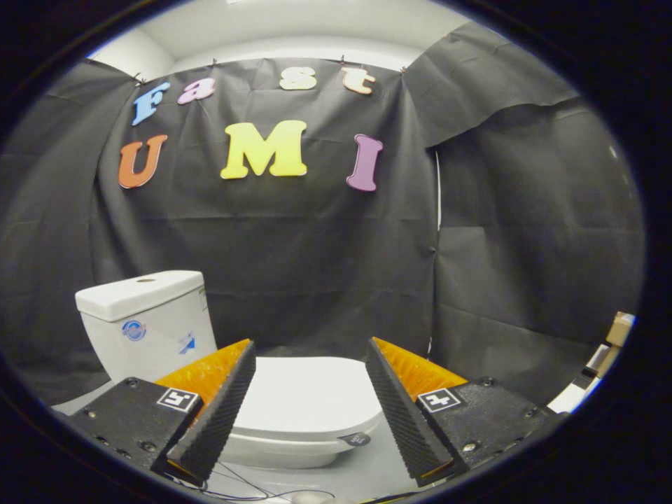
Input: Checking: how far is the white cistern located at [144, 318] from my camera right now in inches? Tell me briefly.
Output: 10.9in.
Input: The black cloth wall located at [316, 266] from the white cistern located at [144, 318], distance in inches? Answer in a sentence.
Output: My estimate is 31.9in.
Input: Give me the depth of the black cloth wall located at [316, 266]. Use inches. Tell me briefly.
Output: Maybe 41.2in.
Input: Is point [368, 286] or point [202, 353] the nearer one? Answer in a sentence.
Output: Point [202, 353] is nearer.
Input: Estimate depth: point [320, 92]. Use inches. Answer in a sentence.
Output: It's roughly 34.4in from the lens.
